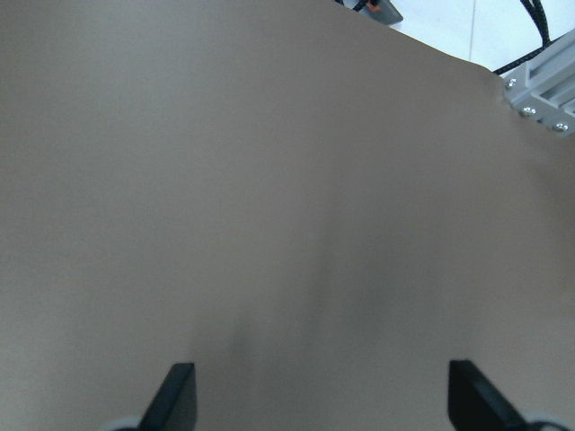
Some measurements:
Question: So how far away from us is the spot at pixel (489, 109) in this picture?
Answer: Roughly 32.1 cm

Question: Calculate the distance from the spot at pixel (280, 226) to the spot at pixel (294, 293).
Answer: Roughly 3.9 cm

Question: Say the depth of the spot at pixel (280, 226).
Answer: Roughly 23.9 cm

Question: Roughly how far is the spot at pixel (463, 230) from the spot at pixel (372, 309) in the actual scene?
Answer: Roughly 9.3 cm

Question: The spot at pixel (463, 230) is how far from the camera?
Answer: Roughly 28.1 cm

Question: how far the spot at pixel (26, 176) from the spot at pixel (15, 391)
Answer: Roughly 10.0 cm

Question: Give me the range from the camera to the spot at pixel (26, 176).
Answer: Roughly 20.5 cm

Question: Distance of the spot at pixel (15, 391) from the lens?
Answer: Roughly 17.3 cm

